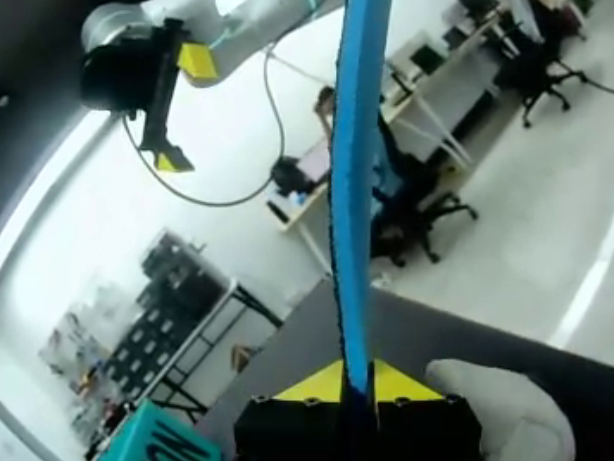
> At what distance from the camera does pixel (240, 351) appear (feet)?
8.4 feet.
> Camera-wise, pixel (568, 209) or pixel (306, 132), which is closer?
Pixel (568, 209).
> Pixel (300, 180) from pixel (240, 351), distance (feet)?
4.7 feet.
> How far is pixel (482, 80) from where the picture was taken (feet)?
11.2 feet.
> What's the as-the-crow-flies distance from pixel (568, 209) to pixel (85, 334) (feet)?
12.1 feet.
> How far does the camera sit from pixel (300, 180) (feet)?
9.8 feet.
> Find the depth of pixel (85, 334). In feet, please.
9.2 feet.
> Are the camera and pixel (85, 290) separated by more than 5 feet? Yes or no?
Yes.
